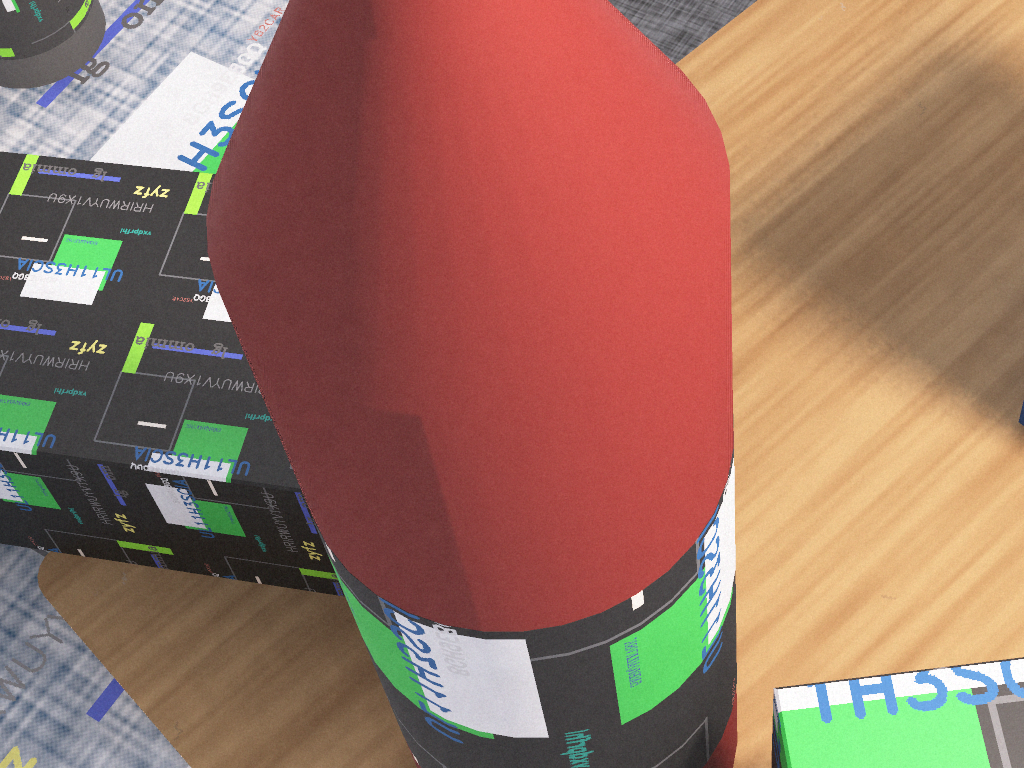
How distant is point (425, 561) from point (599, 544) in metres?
0.03

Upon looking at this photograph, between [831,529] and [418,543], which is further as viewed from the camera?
[831,529]

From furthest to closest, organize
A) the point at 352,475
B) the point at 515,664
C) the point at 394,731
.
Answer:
the point at 394,731, the point at 515,664, the point at 352,475

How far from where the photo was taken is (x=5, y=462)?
497 millimetres

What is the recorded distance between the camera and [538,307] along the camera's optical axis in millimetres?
270

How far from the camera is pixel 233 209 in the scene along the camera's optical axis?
288mm

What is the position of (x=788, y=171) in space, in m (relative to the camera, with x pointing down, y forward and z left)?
(-0.070, 0.592, -0.091)

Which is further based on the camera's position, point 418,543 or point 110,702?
point 110,702

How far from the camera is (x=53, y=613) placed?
0.53 meters

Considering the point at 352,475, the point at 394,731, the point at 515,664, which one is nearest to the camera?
the point at 352,475

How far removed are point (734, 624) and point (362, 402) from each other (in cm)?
16.8

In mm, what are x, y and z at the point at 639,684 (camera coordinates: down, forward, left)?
(63, 376, -27)

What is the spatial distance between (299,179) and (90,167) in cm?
29.2

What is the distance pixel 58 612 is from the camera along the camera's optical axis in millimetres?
532

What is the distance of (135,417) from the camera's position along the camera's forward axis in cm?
49.1

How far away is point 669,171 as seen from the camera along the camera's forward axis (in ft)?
0.92

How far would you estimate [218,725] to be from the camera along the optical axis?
507 mm

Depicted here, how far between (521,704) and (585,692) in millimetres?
14

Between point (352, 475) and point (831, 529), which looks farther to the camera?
point (831, 529)

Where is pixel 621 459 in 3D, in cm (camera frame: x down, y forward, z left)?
(1.3, 30.1, -1.8)

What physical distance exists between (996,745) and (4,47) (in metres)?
0.42

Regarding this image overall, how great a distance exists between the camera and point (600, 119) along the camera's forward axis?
26.6 centimetres

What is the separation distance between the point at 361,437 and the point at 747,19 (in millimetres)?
382
